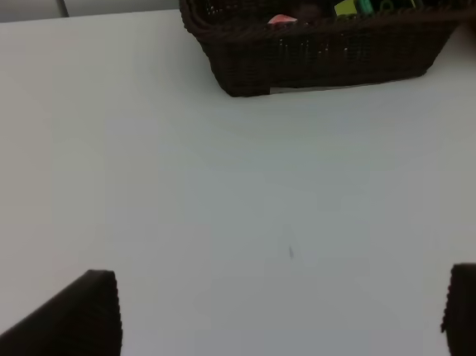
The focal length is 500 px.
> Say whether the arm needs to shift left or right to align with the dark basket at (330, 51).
Right.
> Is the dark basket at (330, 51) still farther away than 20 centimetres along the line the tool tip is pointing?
Yes.
